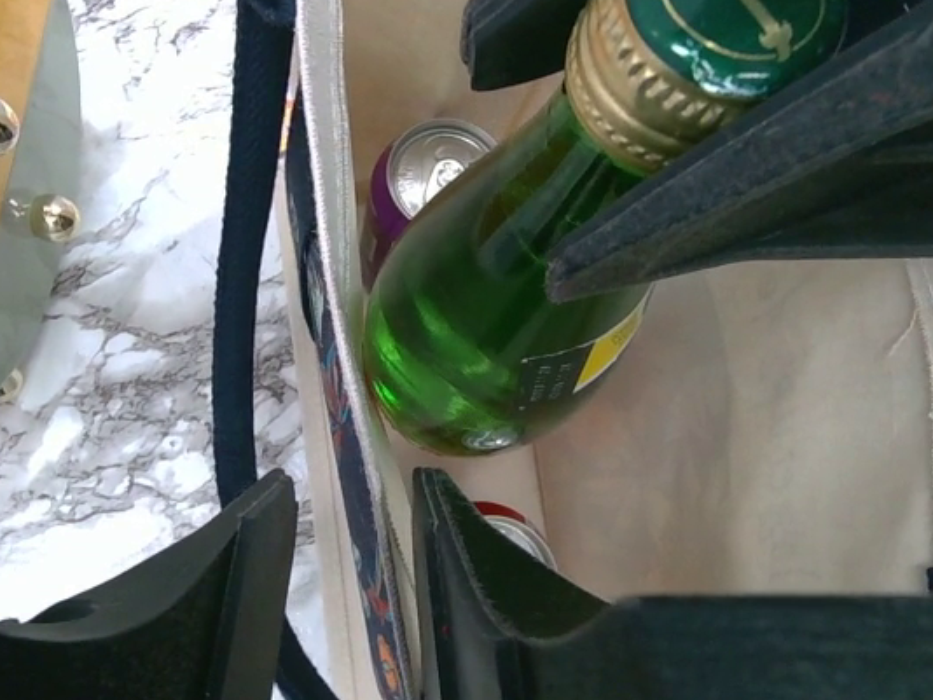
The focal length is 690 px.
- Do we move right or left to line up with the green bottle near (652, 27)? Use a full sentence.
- The green bottle near (652, 27) is positioned to the gripper's right.
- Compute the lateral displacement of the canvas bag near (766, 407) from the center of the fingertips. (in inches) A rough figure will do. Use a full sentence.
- For the fingers to line up with the canvas bag near (766, 407), the hand should shift 6 inches right.
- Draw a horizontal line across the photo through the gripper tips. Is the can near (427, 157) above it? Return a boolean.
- True.
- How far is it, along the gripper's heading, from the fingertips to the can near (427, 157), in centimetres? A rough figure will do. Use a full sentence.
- The forward distance from the fingertips along the gripper's pointing direction to the can near (427, 157) is 19 centimetres.
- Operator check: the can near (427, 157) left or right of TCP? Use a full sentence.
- To bring the tool in line with the can near (427, 157), nudge it right.
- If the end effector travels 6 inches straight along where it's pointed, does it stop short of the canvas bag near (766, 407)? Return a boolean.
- false
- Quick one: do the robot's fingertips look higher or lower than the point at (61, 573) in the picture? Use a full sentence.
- In the picture, the robot's fingertips appear higher than the point at (61, 573).
